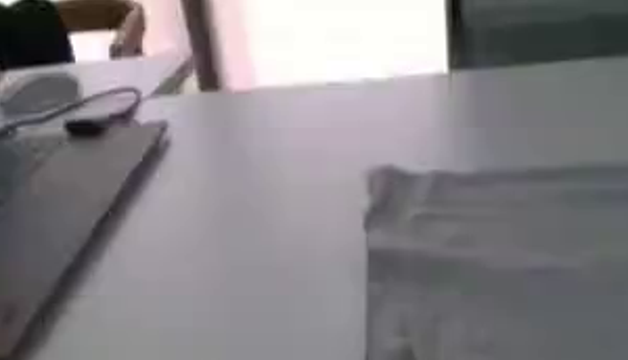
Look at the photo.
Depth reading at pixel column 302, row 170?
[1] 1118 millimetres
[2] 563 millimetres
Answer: [2]
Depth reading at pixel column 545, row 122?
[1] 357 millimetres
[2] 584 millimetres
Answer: [2]
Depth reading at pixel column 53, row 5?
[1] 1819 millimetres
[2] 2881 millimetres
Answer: [1]
